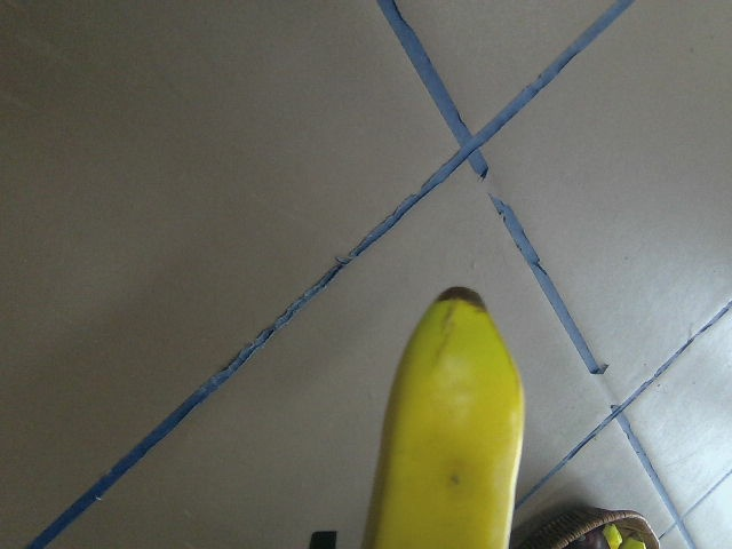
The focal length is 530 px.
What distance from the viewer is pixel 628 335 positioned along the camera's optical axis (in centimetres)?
52.3

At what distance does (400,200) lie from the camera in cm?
33.9

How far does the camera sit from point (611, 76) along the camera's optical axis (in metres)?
0.37

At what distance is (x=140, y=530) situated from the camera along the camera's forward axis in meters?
0.37

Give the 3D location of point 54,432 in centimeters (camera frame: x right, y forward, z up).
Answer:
(-18.1, 30.7, -9.0)

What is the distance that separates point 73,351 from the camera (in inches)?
11.46

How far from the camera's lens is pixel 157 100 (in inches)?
10.00

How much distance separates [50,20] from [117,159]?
0.208 feet

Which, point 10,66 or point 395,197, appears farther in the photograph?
point 395,197

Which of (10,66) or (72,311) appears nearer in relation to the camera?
(10,66)

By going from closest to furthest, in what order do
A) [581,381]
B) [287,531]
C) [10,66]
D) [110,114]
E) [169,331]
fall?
[10,66]
[110,114]
[169,331]
[287,531]
[581,381]

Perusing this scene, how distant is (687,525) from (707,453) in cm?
18.9

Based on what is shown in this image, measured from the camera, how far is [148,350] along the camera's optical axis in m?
0.31

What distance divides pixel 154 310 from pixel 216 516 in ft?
0.60

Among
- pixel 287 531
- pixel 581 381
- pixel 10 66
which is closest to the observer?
pixel 10 66

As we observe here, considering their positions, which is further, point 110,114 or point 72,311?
point 72,311

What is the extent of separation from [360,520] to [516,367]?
0.19 metres

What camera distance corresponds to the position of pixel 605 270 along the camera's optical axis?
18.18 inches

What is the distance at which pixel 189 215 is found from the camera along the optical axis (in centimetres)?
28.5

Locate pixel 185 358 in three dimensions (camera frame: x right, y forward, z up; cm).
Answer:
(-11.0, 32.3, -4.9)

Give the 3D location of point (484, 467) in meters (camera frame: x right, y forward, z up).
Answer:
(0.032, 0.145, -0.052)

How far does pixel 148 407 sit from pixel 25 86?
19.0 cm

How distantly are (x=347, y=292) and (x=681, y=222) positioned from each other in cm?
32.6
